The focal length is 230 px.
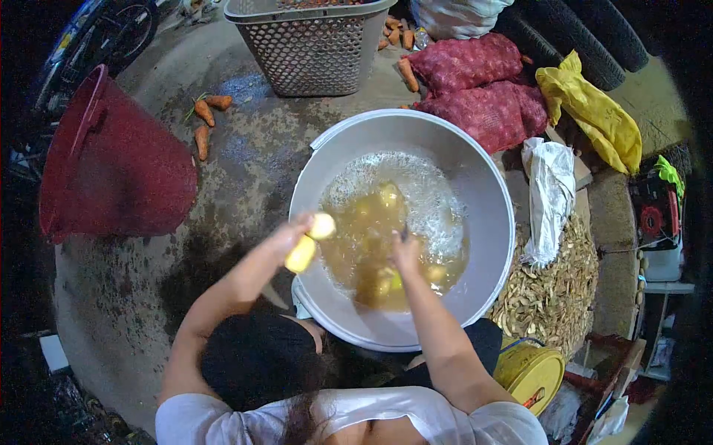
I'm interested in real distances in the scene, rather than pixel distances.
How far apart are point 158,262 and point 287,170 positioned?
2.071 feet

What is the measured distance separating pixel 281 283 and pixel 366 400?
494mm

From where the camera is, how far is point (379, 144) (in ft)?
2.18

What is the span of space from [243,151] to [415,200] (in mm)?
584

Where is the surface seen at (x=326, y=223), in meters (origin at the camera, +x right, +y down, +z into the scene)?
(-0.049, -0.004, 0.424)

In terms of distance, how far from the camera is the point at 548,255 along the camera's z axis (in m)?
0.56

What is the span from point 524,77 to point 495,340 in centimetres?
104.9

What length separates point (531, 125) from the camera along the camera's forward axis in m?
0.60

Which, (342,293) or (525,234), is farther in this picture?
(525,234)

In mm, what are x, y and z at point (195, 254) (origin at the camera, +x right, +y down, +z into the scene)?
(-536, 97, 640)

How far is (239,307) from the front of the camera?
0.959ft

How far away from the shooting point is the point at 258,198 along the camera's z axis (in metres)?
0.67

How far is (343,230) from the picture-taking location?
0.61m

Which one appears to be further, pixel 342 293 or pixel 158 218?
pixel 158 218

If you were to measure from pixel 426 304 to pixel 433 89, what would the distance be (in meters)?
0.71

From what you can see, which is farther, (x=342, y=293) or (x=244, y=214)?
(x=244, y=214)

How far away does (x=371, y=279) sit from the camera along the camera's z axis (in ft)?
1.97

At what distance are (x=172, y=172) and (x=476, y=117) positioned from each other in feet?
3.65

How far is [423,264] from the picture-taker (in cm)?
61.0

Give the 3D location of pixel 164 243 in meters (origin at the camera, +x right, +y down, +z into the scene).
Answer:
(-0.710, 0.065, 0.637)

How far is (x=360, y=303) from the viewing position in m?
0.58
